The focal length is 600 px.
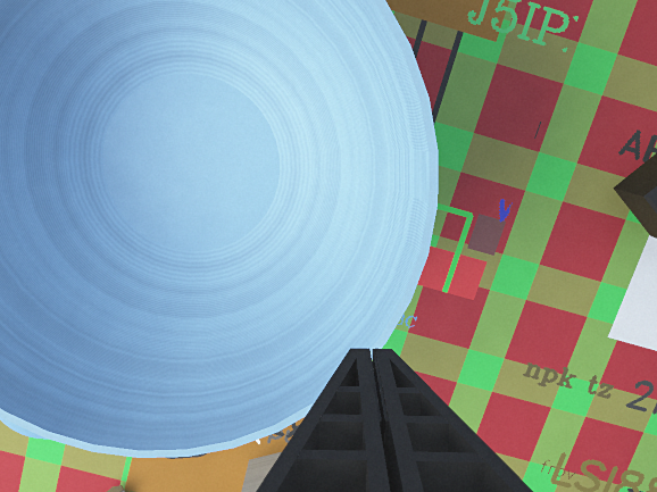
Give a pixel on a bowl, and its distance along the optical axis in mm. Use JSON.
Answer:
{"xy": [164, 180], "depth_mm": 272}

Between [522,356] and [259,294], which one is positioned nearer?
[259,294]

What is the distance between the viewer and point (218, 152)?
10.61 inches

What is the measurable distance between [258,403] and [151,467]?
0.381ft

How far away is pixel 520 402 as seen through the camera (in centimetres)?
30.0

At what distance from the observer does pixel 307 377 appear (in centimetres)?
22.8

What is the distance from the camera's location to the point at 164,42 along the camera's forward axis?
0.836 feet

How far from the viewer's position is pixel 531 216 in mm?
279

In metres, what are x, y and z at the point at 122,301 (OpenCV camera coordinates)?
(-0.093, 0.025, 0.269)

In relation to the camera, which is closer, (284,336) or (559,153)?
(284,336)

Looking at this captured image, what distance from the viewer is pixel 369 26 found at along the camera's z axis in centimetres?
20.0

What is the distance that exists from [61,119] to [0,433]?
0.166 metres

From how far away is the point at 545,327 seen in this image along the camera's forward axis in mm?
291

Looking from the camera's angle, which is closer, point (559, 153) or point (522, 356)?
point (559, 153)

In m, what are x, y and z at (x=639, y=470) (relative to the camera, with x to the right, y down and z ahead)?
(0.161, 0.116, 0.308)

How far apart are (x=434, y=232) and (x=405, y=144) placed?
0.253ft

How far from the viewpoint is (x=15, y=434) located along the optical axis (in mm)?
306

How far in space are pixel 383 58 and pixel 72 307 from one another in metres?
0.168
